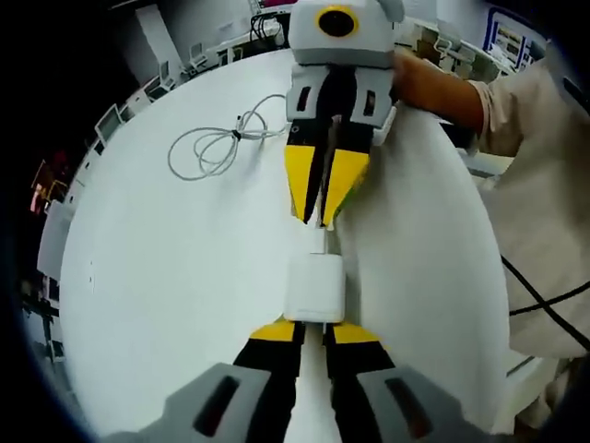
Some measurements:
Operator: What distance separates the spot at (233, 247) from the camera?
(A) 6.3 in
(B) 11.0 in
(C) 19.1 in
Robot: A
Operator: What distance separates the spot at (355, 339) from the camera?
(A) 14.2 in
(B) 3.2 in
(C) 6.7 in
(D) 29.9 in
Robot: B
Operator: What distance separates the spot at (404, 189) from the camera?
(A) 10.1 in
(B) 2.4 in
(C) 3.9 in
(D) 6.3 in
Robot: D
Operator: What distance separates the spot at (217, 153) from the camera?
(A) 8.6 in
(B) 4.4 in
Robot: A
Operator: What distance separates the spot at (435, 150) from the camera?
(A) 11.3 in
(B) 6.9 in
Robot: B
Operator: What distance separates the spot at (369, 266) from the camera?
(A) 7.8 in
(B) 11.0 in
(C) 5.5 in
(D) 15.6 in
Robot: C
